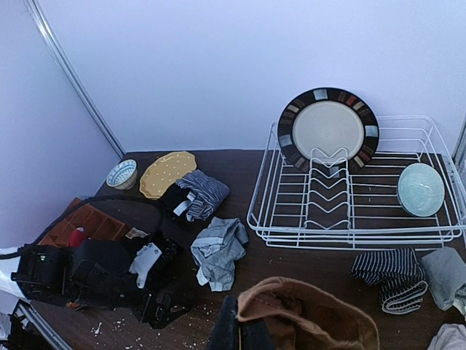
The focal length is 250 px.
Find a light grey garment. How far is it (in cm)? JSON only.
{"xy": [215, 248], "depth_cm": 45.8}
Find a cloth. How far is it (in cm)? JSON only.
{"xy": [395, 269], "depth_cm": 32.2}
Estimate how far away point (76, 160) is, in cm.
78.6
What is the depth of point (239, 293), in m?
0.44
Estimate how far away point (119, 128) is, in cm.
87.8
